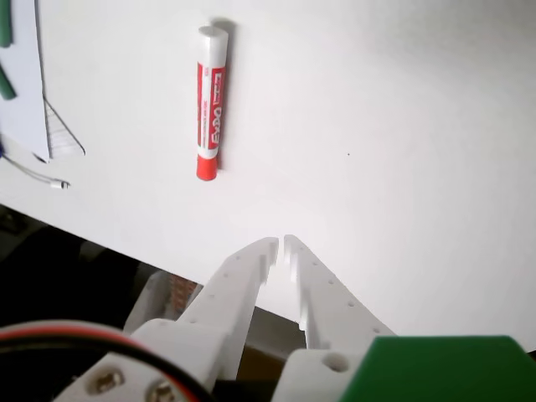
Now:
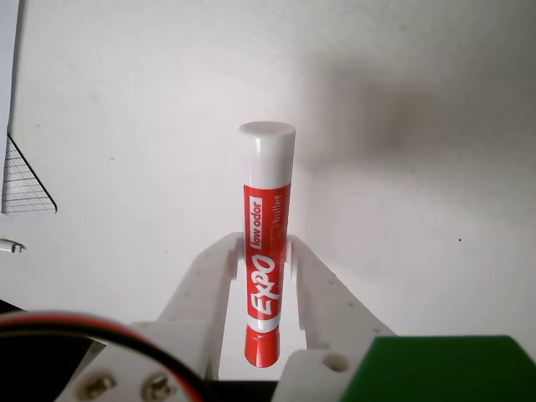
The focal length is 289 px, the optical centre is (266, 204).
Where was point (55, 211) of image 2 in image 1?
[84, 154]
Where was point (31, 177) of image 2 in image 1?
[63, 129]
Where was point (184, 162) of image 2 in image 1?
[157, 109]
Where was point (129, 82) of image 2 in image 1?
[110, 54]
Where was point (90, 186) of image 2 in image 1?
[102, 132]
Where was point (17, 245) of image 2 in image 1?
[64, 183]
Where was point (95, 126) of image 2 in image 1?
[96, 87]
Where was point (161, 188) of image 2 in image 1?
[147, 131]
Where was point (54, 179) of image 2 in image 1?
[79, 129]
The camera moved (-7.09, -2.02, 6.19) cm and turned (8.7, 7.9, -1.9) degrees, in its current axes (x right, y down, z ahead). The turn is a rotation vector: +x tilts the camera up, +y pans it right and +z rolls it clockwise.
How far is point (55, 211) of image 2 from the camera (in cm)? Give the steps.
In image 1: (84, 154)
Lens distortion: small
Without the rotation = (84, 154) rotated by (-8.7, -7.9, 1.9) degrees = (28, 188)
Disparity in x = 28 - 55 = -27 px
Pixels from centre = 28 - 266 = -238 px
Depth = (focal length * move right - pixels from centre * move ahead) / disparity = (289 * (-7.09) - (-238) * 6.19) / (-27) = (-2049.01 - (-1473.22)) / (-27) = -575.79 / (-27) = 21.3 cm
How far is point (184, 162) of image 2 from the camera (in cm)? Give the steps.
In image 1: (157, 109)
Lens distortion: small
Without the rotation = (157, 109) rotated by (-8.7, -7.9, 1.9) degrees = (117, 147)
Disparity in x = 117 - 184 = -67 px
Pixels from centre = 117 - 266 = -149 px
Depth = (focal length * move right - pixels from centre * move ahead) / disparity = (289 * (-7.09) - (-149) * 6.19) / (-67) = (-2049.01 - (-922.31)) / (-67) = -1126.7 / (-67) = 16.8 cm
